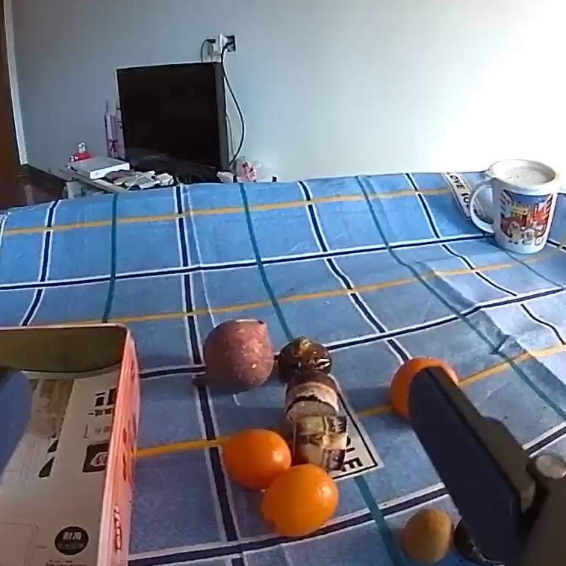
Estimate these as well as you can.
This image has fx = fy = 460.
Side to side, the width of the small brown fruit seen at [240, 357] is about forty-six millimetres.
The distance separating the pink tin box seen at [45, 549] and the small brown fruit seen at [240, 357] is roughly one hundred seventy-one millimetres.
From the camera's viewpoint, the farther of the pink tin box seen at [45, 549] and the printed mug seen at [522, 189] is the printed mug.
